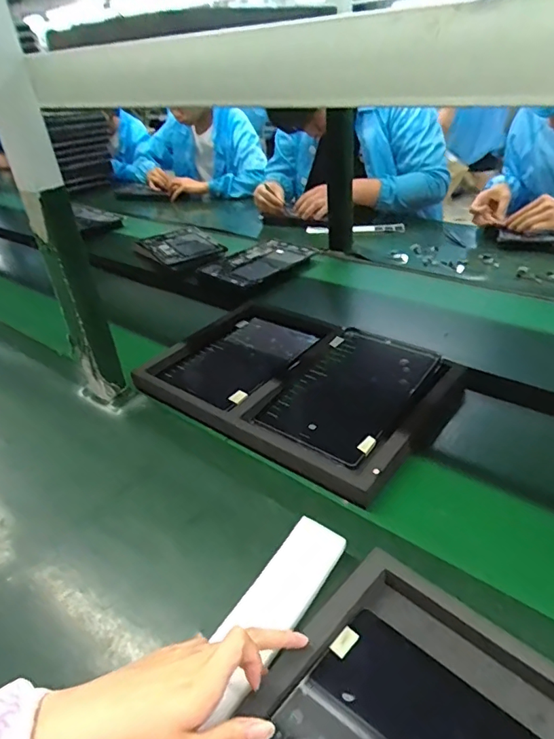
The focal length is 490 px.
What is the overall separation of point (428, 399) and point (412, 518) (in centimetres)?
18.5

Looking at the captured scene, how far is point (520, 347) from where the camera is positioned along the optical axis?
2.858ft

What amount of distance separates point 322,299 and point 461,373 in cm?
38.1

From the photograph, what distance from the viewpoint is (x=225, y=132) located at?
1.484 metres

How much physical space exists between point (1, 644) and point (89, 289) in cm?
40.9

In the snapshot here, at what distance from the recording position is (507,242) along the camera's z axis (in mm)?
1130

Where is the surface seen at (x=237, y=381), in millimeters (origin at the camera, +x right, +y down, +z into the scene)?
(-60, 18, 739)

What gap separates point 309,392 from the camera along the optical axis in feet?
2.346

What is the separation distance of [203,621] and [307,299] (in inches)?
27.22

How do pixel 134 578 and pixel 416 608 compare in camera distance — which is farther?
pixel 134 578

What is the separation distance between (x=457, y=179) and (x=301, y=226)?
4.380ft

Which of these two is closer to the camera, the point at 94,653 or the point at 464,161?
the point at 94,653

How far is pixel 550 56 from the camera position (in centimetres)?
29.0

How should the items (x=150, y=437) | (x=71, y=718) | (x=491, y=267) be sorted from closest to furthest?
1. (x=71, y=718)
2. (x=150, y=437)
3. (x=491, y=267)

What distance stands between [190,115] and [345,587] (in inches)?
54.54

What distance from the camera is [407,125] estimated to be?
4.193 feet

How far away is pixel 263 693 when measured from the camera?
37.1 centimetres

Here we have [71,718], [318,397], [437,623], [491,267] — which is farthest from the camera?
[491,267]

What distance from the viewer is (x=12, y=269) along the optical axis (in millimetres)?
1273

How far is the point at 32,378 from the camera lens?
75.5 centimetres

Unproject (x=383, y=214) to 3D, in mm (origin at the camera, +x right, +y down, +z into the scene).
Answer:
(303, -443, 1385)

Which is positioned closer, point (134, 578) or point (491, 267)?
point (134, 578)

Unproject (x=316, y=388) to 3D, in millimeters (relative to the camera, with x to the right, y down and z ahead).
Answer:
(59, 28, 721)
